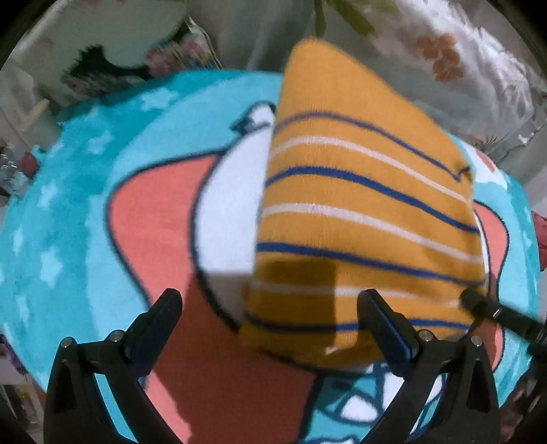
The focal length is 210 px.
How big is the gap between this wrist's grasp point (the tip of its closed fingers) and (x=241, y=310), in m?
0.030

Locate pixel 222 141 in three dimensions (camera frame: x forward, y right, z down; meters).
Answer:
(0.190, -0.047, -0.085)

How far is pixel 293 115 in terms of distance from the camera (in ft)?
0.414

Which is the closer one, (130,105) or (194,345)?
(194,345)

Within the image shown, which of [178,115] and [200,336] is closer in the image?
[200,336]

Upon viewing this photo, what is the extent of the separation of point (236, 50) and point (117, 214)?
306mm

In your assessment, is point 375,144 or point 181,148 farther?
point 181,148

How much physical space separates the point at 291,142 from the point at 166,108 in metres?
0.202

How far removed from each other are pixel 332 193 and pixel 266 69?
312mm

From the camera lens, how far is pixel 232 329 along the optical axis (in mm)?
132

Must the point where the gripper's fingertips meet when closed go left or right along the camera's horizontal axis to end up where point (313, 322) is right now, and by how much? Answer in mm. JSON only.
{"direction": "right", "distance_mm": 21}

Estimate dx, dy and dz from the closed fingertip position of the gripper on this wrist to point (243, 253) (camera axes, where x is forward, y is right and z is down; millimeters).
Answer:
(21, -19, -17)

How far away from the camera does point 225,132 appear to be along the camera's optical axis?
195 millimetres

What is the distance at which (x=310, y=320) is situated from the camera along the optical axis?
3.74 inches

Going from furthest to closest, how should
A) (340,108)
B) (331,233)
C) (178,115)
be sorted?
(178,115), (340,108), (331,233)

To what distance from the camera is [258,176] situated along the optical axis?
175mm

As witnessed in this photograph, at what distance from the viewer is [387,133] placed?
120 mm

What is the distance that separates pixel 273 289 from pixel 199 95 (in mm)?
252

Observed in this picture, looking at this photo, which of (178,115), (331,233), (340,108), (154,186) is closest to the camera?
(331,233)

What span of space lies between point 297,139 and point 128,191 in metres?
0.165

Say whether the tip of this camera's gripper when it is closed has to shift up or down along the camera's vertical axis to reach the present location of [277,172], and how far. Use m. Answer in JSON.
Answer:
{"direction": "up", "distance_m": 0.067}

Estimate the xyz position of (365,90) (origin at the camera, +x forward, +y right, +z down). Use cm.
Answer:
(13.5, 7.9, -11.5)

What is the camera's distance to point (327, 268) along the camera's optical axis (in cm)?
9.7

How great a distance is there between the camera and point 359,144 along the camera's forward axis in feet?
0.363

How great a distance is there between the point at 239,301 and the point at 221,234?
5.2 cm

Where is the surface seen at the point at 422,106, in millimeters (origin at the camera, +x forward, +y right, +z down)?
(216, 230, -186)

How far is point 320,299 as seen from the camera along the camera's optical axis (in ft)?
0.314
